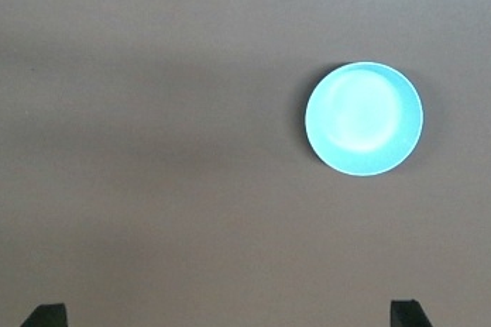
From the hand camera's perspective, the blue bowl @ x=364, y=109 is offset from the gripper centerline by 0.014 m up.
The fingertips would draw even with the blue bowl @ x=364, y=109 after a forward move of 0.426 m.
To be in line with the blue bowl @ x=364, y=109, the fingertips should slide 0.121 m right.
